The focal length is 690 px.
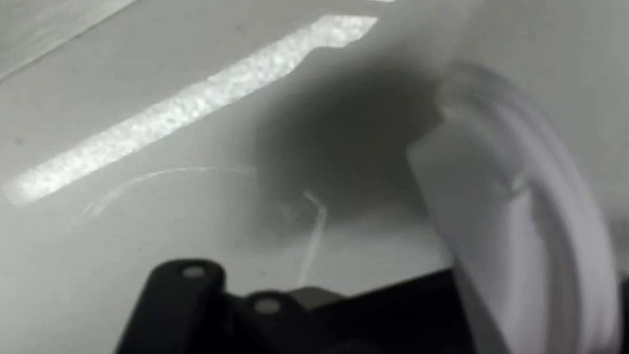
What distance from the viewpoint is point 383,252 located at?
0.166 meters

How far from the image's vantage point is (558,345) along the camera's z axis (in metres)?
0.123

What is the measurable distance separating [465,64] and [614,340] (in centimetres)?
6.1

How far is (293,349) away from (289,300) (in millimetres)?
15

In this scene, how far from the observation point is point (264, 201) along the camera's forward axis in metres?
0.165

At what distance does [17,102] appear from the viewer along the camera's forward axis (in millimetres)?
164

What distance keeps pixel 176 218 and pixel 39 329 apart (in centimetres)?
5.8

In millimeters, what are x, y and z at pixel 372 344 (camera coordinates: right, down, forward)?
(8, 24, 101)

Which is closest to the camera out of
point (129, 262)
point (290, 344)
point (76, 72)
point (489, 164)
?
point (290, 344)

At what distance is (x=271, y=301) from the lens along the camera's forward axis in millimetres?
124

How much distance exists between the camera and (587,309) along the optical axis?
0.123 meters

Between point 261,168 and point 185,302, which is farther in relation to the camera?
point 261,168

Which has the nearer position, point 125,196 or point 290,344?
point 290,344

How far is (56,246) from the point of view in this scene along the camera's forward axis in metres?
0.181

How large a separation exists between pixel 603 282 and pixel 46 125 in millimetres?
127

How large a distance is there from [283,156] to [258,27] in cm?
3.0

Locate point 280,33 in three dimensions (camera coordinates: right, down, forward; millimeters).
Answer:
(-7, -30, 146)

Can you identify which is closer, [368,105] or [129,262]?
[368,105]

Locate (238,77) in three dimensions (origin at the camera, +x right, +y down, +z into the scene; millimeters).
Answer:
(-17, -22, 152)

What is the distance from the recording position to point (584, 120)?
14.4 cm

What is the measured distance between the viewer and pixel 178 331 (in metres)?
0.111

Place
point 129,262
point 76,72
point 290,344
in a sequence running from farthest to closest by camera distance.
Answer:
point 129,262, point 76,72, point 290,344
